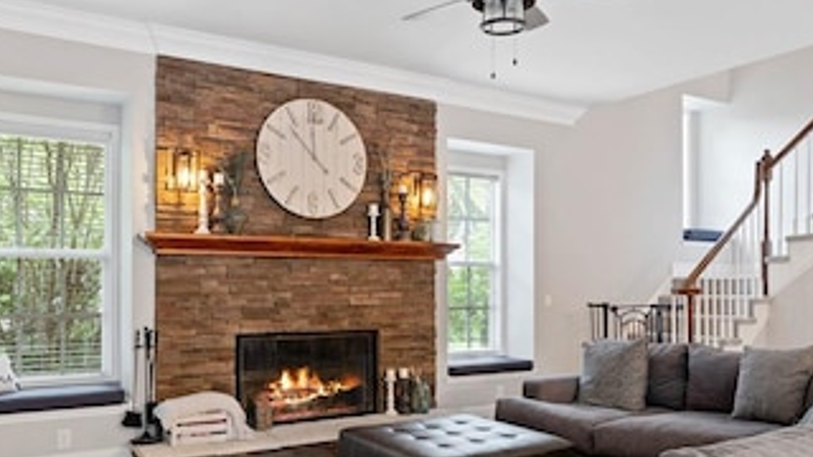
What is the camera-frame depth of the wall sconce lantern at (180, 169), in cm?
482.4
